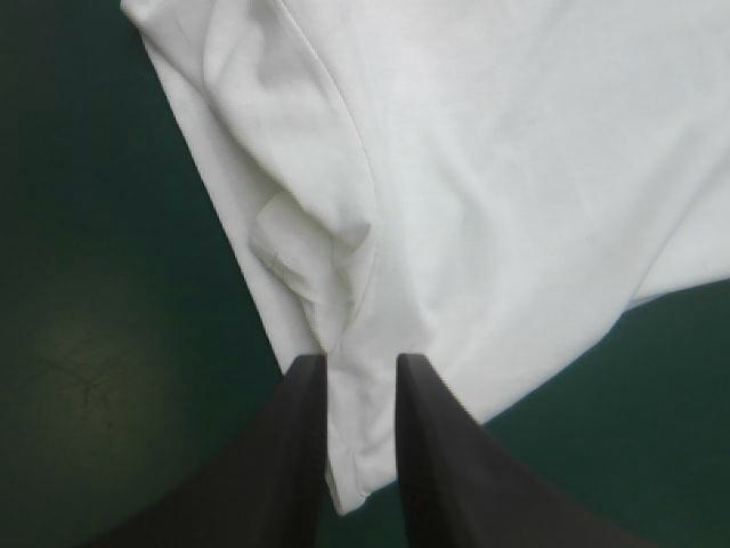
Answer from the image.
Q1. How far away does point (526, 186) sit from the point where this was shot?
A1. Point (526, 186) sits about 26.6cm away.

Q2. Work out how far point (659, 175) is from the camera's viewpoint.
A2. Point (659, 175) sits about 27.1cm away.

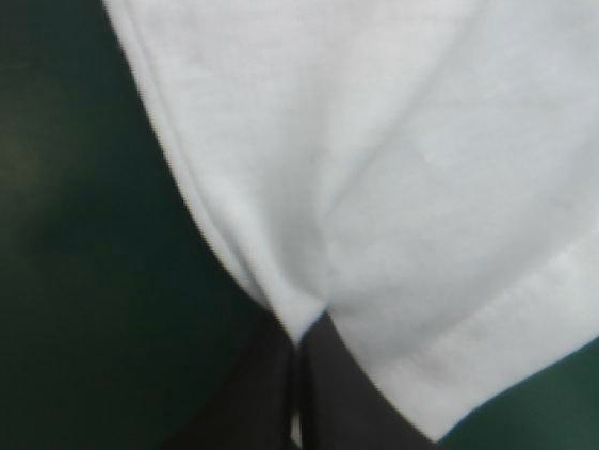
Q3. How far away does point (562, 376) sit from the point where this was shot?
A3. Point (562, 376) sits about 12.5cm away.

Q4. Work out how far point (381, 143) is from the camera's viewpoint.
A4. Point (381, 143) sits about 9.9cm away.

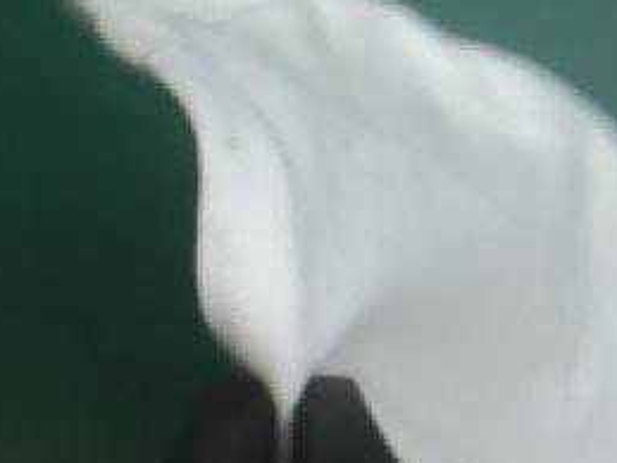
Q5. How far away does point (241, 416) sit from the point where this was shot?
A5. Point (241, 416) sits about 10.6cm away.

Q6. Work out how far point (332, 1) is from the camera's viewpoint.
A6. Point (332, 1) sits about 27.7cm away.

